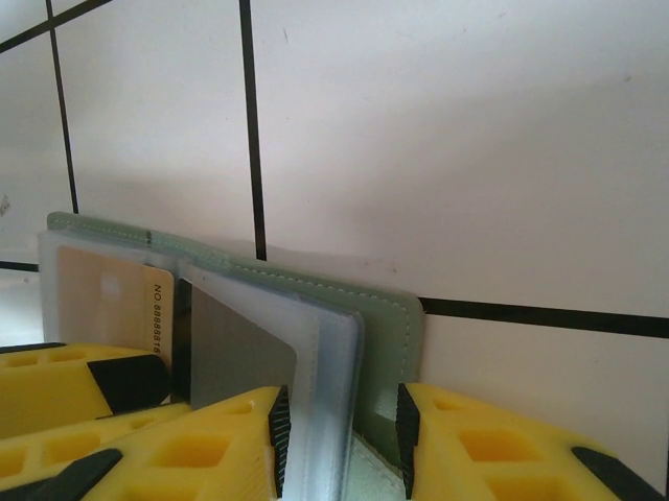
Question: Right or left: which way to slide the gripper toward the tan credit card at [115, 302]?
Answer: left

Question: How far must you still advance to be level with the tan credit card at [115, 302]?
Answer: 5.9 cm

